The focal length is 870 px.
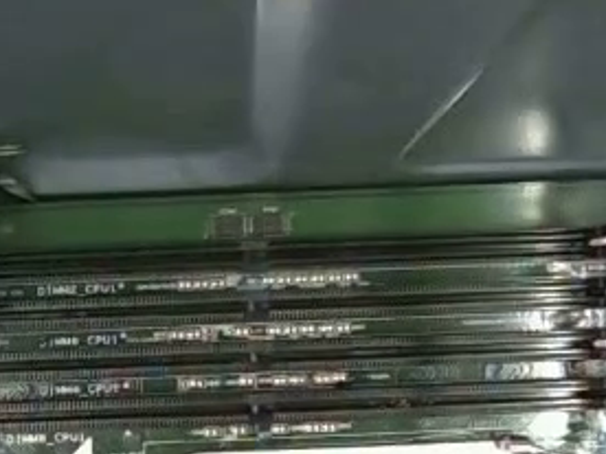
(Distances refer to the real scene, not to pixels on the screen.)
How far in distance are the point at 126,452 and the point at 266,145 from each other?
69 millimetres

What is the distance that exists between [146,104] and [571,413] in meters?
0.108

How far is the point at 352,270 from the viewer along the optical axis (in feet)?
0.588

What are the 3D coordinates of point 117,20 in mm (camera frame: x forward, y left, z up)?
(99, 21, 23)

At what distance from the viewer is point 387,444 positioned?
0.576ft

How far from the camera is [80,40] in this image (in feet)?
0.345

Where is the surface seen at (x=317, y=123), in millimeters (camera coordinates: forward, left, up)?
(142, -2, 16)

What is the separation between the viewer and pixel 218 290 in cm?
17.7

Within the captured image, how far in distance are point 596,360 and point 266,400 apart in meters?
0.067

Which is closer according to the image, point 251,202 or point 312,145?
point 312,145

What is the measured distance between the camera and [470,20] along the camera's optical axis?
0.325 feet

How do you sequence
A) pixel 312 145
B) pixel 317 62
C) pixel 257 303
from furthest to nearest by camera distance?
pixel 257 303
pixel 312 145
pixel 317 62

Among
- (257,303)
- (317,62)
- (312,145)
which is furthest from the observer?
(257,303)

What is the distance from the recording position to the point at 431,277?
0.180 metres

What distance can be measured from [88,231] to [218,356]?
0.121ft

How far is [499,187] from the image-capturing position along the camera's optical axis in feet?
0.602

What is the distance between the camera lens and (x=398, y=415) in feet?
0.579

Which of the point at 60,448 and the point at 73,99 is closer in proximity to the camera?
the point at 73,99

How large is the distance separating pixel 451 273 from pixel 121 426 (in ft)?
0.244

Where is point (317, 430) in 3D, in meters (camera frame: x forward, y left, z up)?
(0.175, -0.003, -0.042)

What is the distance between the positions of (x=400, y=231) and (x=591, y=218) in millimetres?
39

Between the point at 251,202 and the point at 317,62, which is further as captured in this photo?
the point at 251,202

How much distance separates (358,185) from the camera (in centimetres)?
18.3
